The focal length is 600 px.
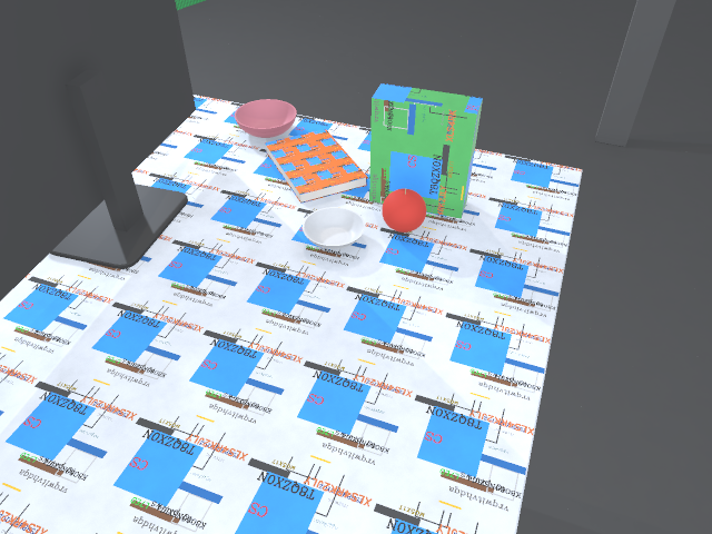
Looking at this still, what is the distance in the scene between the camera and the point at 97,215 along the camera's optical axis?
1090mm

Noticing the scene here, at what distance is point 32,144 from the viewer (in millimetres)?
842

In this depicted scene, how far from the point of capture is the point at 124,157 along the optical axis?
3.301ft

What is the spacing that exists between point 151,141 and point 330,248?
0.411 meters

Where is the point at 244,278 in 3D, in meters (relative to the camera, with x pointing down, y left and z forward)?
(0.019, 0.183, 0.981)

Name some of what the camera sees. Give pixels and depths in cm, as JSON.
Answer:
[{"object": "box", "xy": [423, 146], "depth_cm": 102.8}, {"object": "monitor", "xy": [33, 129], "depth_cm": 83.9}, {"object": "bowl", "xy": [265, 117], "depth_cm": 136.4}]

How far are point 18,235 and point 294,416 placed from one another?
467 mm

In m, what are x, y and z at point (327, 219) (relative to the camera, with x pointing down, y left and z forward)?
(-0.085, 0.051, 1.080)

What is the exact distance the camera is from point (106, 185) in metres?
0.993

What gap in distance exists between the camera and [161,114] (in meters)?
1.138

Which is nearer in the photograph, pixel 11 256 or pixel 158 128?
pixel 11 256

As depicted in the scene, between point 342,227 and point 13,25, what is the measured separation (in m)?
0.566

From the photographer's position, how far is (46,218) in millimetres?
895

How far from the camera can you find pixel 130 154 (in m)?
1.067

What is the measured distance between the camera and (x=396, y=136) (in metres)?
1.032

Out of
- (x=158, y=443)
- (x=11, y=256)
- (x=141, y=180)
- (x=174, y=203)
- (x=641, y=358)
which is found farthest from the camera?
(x=641, y=358)

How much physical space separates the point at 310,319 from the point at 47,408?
0.375 meters

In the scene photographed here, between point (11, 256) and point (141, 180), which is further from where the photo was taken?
point (141, 180)
